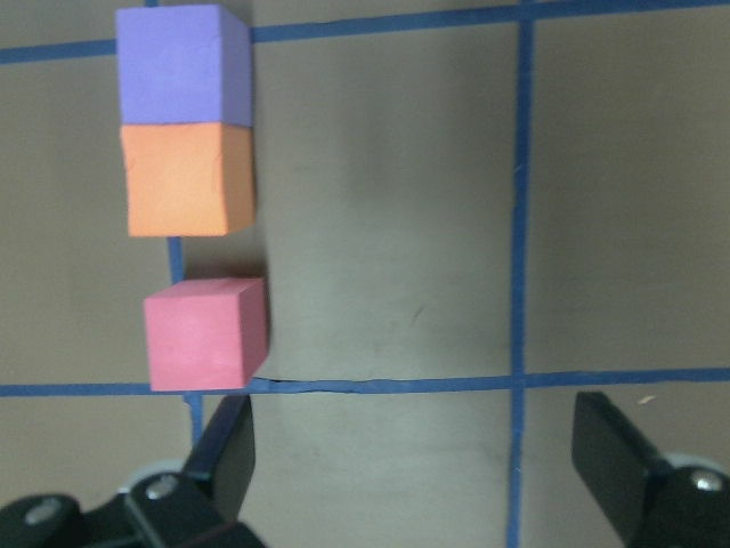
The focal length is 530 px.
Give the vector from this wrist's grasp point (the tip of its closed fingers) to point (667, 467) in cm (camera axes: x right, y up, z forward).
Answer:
(4.8, -0.1, -5.2)

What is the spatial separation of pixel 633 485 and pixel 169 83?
0.282m

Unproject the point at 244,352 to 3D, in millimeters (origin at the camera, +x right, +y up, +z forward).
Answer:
(-79, -49, 326)

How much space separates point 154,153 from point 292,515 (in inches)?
10.98

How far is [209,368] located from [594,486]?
0.248 metres

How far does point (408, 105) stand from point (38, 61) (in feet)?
0.812

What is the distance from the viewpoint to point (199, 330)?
31.9cm

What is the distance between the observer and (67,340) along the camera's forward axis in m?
0.390

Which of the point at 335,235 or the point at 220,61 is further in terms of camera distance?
the point at 335,235

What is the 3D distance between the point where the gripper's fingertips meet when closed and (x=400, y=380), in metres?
0.221

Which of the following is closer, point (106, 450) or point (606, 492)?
point (606, 492)

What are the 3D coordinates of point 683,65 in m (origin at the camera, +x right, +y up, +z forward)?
(0.189, 0.127, 0.325)

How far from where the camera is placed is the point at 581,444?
13.9cm

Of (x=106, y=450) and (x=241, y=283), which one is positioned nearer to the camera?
(x=241, y=283)

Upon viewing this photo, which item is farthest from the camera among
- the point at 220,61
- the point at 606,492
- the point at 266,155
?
the point at 266,155

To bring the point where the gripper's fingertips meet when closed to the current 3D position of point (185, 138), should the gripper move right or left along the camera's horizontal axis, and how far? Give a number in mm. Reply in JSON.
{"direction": "left", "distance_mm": 115}

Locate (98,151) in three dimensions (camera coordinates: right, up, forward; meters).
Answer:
(-0.187, 0.082, 0.361)

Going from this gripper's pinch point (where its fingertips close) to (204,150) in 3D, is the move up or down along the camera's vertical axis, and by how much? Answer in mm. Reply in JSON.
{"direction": "up", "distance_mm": 106}

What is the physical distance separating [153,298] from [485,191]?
21.7 cm

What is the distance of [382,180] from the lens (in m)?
0.351

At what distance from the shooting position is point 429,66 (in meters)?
0.335

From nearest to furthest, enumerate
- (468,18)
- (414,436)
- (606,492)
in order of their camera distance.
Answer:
1. (606,492)
2. (468,18)
3. (414,436)

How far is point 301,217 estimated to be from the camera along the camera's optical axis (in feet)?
1.179

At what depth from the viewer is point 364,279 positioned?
36.4cm

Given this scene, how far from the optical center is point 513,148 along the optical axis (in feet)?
1.120

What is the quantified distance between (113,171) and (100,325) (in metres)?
0.112

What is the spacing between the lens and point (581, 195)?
344 mm
